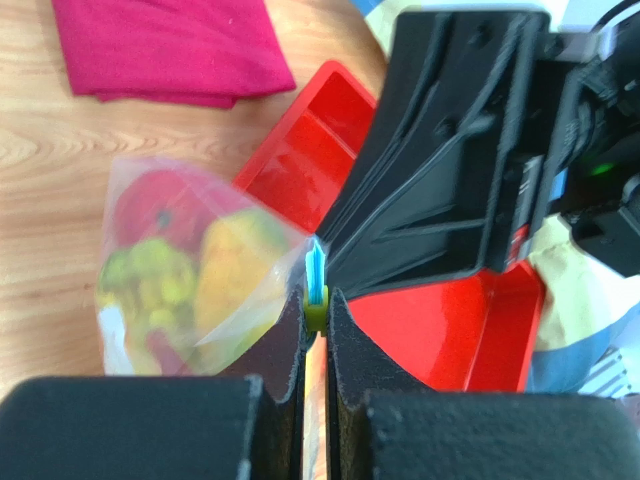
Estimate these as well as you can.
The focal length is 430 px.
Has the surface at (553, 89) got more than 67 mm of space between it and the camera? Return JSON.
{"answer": true}

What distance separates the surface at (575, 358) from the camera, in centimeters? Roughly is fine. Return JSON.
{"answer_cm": 59}

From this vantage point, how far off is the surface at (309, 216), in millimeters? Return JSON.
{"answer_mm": 508}

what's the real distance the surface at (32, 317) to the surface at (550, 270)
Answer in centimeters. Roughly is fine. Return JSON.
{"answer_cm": 61}

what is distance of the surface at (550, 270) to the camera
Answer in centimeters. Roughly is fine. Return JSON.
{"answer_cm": 60}

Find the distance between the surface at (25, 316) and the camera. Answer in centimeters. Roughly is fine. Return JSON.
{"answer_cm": 34}

